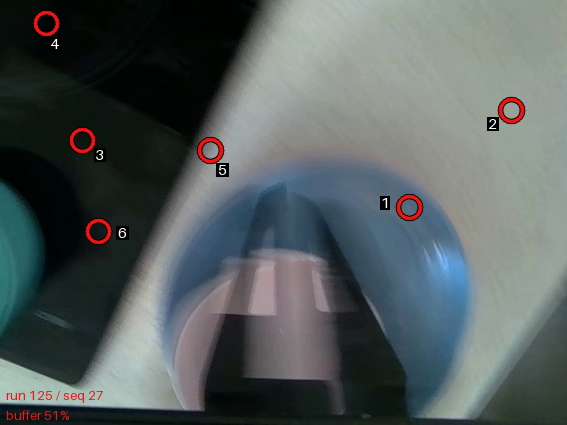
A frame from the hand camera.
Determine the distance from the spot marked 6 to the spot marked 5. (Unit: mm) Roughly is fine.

92mm

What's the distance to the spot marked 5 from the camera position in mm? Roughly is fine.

Approximately 251mm.

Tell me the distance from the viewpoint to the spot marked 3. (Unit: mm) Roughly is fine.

About 236mm.

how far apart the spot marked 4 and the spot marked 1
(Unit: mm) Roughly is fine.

roughly 265mm

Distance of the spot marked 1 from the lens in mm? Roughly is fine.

The camera is 282mm from the spot marked 1.

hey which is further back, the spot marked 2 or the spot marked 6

The more distant is the spot marked 2.

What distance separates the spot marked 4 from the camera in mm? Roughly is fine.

The depth is 221mm.

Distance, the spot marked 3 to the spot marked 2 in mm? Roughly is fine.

The distance is about 295mm.

